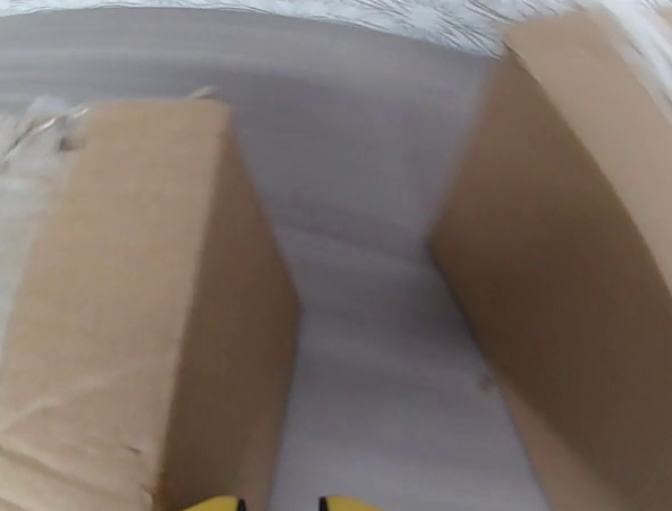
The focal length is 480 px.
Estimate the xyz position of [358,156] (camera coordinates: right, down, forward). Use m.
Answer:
(0.015, -0.063, 0.300)

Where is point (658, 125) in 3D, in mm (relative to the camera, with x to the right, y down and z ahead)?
(103, -42, 116)

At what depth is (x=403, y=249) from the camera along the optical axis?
0.905 feet

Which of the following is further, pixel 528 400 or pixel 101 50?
pixel 101 50

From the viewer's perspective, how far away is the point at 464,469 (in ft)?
0.752

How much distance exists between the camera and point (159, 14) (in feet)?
1.191

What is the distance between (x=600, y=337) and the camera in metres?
0.138

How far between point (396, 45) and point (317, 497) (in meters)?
0.317

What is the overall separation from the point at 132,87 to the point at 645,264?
1.156ft

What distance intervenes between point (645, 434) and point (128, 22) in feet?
1.518

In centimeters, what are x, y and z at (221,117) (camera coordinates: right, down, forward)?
(-2.8, -3.5, 11.3)

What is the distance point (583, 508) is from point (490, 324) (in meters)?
0.108

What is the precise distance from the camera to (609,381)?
5.44 inches

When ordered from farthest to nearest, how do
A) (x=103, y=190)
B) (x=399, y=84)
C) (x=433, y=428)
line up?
(x=399, y=84)
(x=433, y=428)
(x=103, y=190)

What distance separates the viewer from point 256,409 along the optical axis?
16.8cm

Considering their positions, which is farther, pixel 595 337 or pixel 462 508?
pixel 462 508

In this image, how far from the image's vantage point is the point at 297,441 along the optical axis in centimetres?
23.5

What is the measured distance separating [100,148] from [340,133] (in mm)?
215

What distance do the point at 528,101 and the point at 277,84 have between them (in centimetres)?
23.2

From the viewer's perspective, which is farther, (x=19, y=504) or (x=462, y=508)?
(x=462, y=508)

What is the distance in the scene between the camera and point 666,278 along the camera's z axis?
0.099m

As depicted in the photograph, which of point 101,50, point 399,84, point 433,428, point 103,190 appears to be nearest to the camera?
point 103,190

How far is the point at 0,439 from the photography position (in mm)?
82
